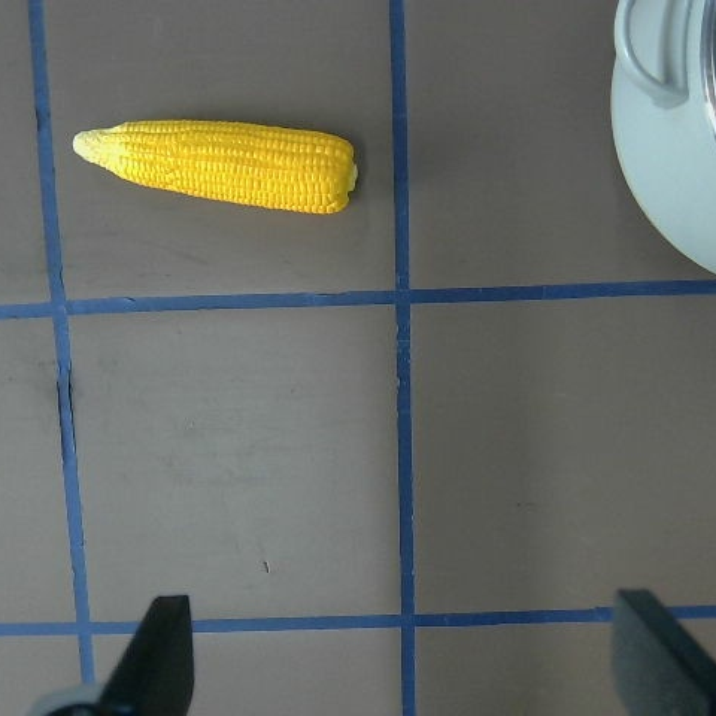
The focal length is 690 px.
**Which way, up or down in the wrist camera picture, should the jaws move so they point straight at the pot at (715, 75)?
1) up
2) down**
1

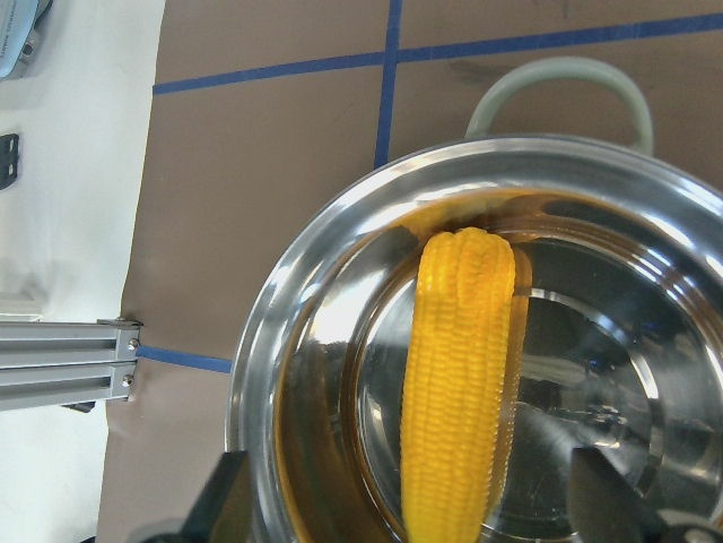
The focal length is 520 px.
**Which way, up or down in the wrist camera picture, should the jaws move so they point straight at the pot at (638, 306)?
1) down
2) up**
2

